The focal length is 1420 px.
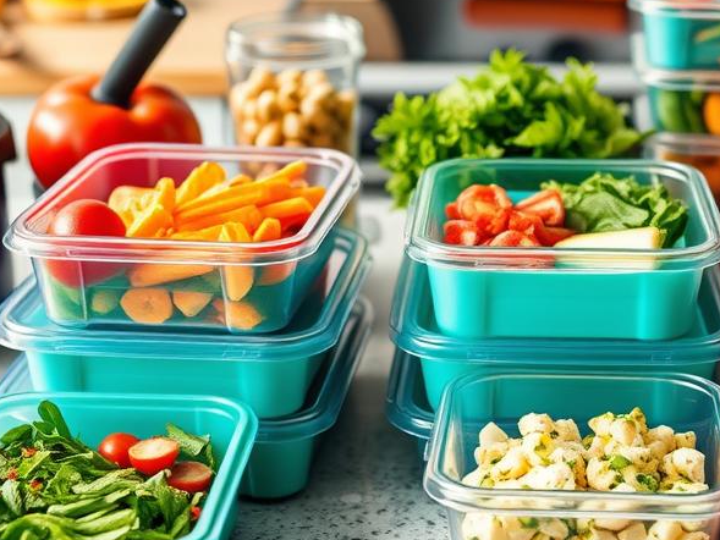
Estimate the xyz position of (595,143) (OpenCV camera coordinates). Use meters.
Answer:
(0.25, -0.13, 1.49)

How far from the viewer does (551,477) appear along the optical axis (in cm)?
101

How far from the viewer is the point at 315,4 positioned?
306cm

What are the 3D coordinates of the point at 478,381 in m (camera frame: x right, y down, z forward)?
(0.10, 0.09, 1.15)

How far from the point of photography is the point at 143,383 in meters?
1.20

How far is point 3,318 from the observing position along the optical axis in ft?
3.95

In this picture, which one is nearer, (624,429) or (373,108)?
(624,429)

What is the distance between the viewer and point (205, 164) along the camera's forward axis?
4.13 feet

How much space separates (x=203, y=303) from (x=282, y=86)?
1.56ft

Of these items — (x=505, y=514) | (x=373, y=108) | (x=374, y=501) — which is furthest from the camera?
(x=373, y=108)

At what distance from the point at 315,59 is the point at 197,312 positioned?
0.53 metres

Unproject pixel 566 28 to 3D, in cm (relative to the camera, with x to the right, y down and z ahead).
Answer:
(42, -49, 285)

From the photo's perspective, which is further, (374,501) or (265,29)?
(265,29)

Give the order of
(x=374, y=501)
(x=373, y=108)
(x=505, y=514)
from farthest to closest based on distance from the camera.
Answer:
(x=373, y=108), (x=374, y=501), (x=505, y=514)

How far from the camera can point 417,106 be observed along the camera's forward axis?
57.4 inches

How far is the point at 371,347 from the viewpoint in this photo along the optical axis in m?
1.49

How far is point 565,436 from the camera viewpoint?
1.08 metres

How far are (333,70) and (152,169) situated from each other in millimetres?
295

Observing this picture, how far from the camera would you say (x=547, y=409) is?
3.80 ft

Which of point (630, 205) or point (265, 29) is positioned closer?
point (630, 205)

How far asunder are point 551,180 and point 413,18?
5.25 ft

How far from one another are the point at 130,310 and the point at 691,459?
467 millimetres

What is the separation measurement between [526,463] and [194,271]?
311 millimetres
